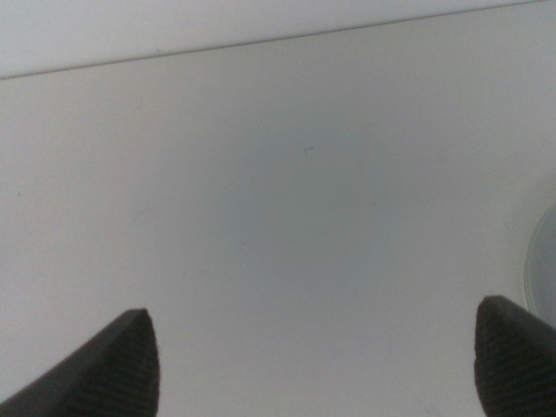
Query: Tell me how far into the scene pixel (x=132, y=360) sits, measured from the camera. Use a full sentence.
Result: Pixel (x=132, y=360) sits 10.6 centimeters from the camera.
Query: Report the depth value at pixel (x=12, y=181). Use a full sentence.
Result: Seen from the camera, pixel (x=12, y=181) lies at a depth of 45.4 centimeters.
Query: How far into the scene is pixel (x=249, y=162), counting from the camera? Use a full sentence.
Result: From the viewpoint of this photo, pixel (x=249, y=162) is 45.1 centimeters away.
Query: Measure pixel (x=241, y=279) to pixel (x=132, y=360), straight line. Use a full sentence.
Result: A string stretched from pixel (x=241, y=279) to pixel (x=132, y=360) would measure 31.0 centimeters.
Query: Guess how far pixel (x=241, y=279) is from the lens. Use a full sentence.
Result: By my estimate, pixel (x=241, y=279) is 41.5 centimeters from the camera.
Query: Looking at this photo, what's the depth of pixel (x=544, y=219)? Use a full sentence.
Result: The image puts pixel (x=544, y=219) at a depth of 42.5 centimeters.
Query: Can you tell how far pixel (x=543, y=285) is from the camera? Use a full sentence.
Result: In camera coordinates, pixel (x=543, y=285) has a depth of 40.5 centimeters.
